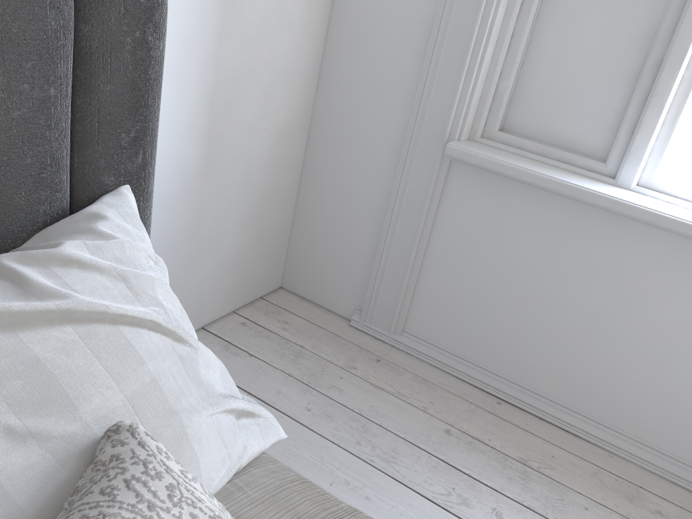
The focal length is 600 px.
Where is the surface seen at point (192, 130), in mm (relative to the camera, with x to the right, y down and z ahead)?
(-449, -372, 1750)

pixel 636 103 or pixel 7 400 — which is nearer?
pixel 7 400

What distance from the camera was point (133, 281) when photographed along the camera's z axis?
783mm

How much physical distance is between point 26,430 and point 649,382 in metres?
1.84

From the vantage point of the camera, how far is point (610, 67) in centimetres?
187

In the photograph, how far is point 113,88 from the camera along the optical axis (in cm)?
84

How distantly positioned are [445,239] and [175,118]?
101 centimetres

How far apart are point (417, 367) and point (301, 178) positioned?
866mm

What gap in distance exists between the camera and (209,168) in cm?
188

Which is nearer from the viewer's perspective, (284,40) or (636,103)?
(636,103)

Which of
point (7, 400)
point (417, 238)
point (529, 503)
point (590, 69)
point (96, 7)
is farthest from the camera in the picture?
point (417, 238)

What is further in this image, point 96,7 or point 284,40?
point 284,40

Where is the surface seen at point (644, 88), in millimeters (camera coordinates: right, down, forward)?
(892, -506, 1791)

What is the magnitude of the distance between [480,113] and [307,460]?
125 cm

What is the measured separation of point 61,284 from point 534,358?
5.65 feet

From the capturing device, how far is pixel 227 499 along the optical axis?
2.78 feet

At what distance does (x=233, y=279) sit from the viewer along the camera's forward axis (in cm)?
224

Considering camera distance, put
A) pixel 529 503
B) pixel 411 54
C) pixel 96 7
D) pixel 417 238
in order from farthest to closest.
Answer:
1. pixel 417 238
2. pixel 411 54
3. pixel 529 503
4. pixel 96 7

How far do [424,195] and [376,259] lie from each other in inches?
12.7

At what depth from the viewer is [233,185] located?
202cm

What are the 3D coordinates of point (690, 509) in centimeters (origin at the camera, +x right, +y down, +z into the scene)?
(105, 77, 182)

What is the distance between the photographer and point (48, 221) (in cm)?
83

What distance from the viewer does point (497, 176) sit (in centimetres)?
195
